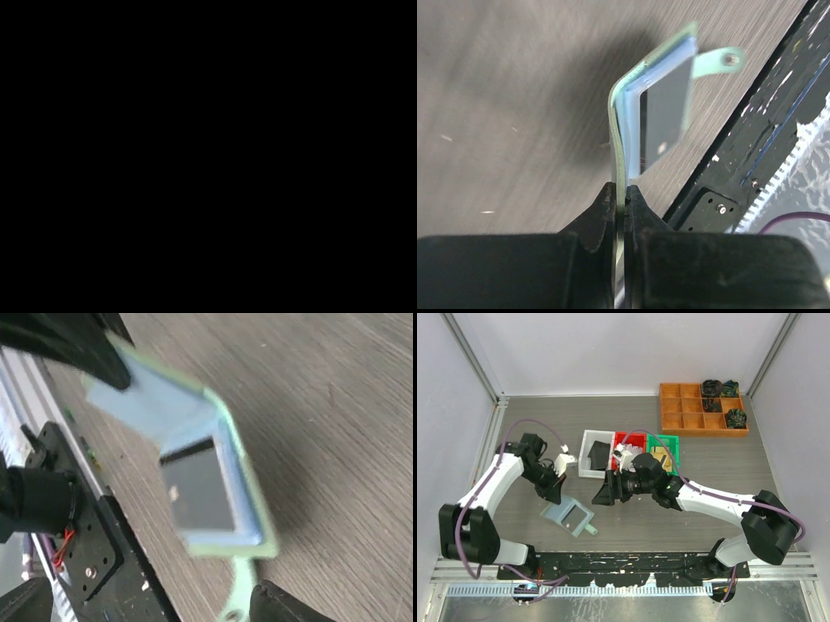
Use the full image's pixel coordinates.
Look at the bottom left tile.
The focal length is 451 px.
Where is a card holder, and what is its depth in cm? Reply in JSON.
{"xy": [158, 408], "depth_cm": 25.2}
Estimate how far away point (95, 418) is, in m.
0.44
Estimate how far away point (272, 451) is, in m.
0.29
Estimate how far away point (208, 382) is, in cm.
33.5
